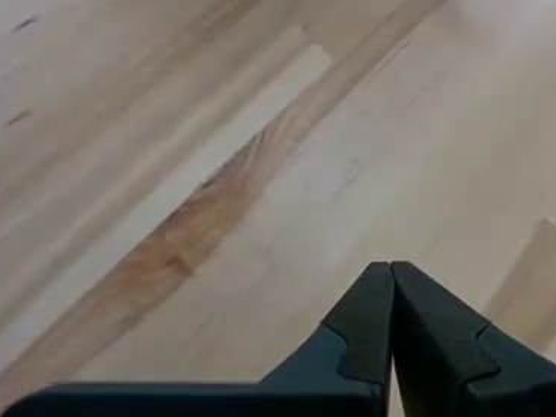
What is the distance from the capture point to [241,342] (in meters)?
0.138

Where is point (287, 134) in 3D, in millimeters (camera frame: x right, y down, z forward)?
(3, -23, 153)

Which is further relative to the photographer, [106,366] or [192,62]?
[192,62]

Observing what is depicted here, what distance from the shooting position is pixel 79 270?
5.24 inches

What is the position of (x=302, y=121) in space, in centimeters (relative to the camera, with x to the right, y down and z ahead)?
(0.8, -2.8, 15.5)

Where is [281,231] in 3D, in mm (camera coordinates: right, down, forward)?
(1, 7, 146)

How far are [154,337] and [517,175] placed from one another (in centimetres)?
13.4

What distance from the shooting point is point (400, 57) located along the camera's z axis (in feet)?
0.550

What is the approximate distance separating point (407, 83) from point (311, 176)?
5.1 cm

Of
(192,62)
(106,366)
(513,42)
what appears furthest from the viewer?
(513,42)

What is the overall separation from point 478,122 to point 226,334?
114mm

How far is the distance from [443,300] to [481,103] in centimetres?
11.7

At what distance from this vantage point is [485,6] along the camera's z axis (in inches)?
7.15

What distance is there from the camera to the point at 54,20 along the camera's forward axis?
0.144 meters

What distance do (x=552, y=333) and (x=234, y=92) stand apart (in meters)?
0.136

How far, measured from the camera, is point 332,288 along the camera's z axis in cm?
14.6

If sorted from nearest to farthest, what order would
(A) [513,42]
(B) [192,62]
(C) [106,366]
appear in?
(C) [106,366], (B) [192,62], (A) [513,42]

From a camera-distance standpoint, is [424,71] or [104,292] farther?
[424,71]

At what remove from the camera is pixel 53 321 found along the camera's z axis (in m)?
0.130

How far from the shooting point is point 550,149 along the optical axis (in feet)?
0.576

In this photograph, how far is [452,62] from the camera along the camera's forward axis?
17.2 centimetres

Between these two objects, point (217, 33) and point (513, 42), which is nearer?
point (217, 33)

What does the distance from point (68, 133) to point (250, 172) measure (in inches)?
1.94
